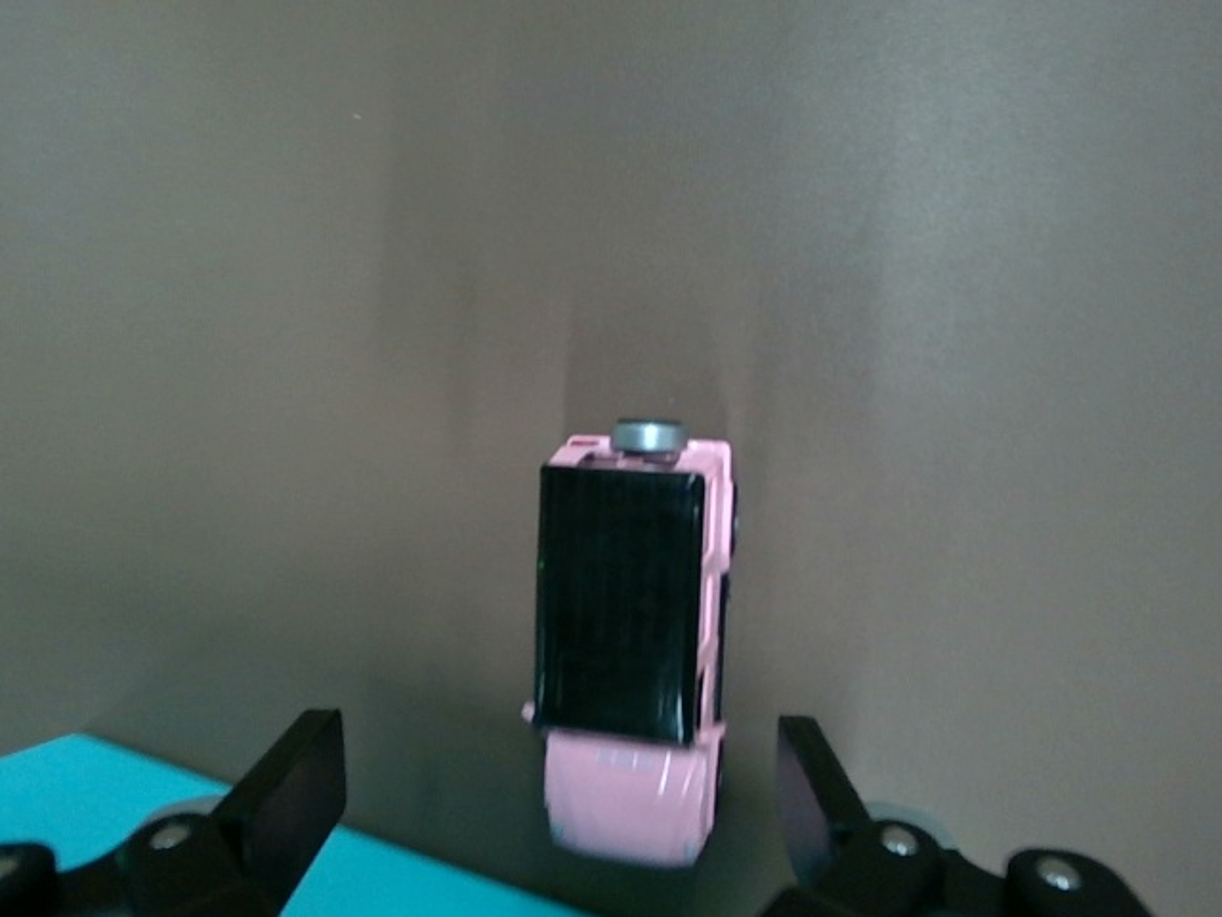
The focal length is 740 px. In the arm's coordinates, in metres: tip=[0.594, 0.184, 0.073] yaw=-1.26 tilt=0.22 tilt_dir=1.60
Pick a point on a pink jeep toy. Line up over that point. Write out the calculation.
Pink jeep toy: at (638, 497)
Spot straight below the gripper: (595, 685)
Offset right in the picture ≈ 0.012 m
Offset up in the picture ≈ 0.050 m
Picture right, in the arm's axes = (cos(yaw), sin(yaw)) = (cos(-1.26), sin(-1.26)) = (0.306, -0.952)
Picture up, in the arm's axes = (-sin(yaw), cos(yaw)) = (0.952, 0.306)
Move = offset right · picture right + offset up · picture up = 0.012 · (0.306, -0.952) + 0.050 · (0.952, 0.306) = (0.051, 0.004) m
Goal = tip + move = (0.594, 0.184) + (0.051, 0.004) = (0.645, 0.188) m
Distance to move = √(0.051² + 0.004²) = 0.051 m
Lined up to begin with (within 0.02 m)? 0.051 ≥ 0.02, so no
